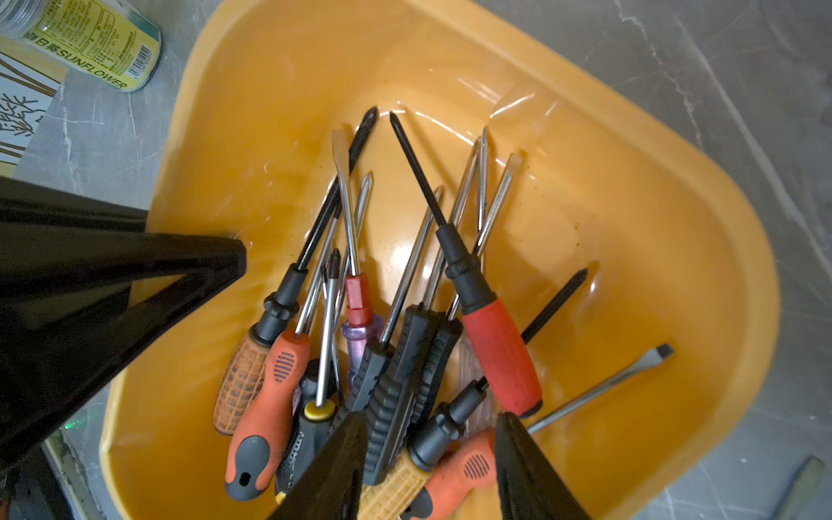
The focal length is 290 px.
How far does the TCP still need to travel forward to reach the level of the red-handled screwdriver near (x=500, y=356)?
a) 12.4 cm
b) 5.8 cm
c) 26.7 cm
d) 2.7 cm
d
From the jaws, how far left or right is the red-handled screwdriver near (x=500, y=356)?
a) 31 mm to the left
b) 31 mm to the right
b
